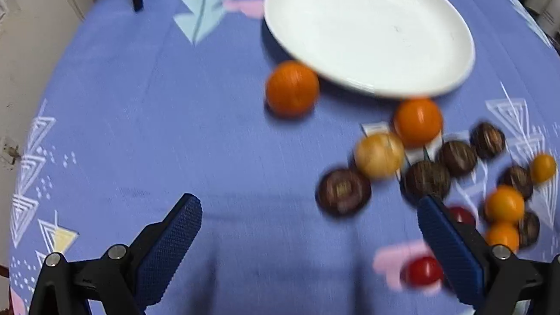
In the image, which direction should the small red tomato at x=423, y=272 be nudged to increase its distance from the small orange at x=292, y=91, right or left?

right

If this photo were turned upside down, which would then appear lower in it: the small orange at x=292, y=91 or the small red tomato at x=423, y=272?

the small orange

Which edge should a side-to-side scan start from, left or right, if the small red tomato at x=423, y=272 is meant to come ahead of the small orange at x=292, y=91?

right

